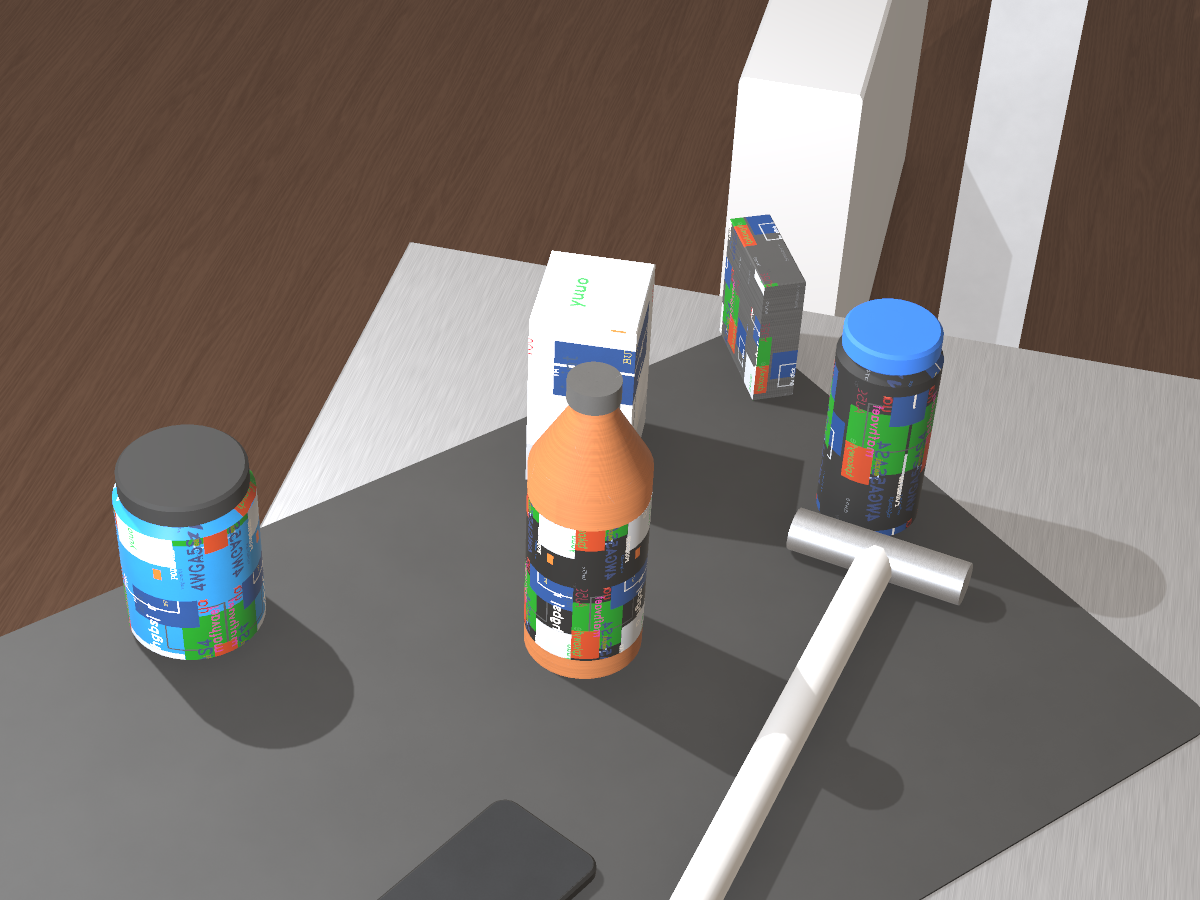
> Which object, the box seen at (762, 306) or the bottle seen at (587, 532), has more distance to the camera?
box
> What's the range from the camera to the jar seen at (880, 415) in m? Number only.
1.3
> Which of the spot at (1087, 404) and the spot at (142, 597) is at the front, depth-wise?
spot at (142, 597)
